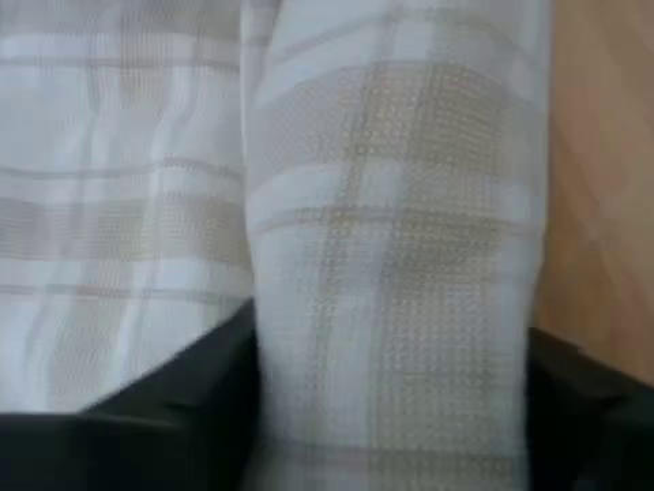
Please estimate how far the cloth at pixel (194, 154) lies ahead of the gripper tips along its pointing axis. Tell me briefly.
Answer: Looks like 45 mm.
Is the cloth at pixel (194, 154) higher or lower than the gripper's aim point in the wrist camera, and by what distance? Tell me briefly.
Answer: Approximately 36 mm up.
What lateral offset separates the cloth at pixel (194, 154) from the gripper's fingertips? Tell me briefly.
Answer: For the cloth at pixel (194, 154): 50 mm left.
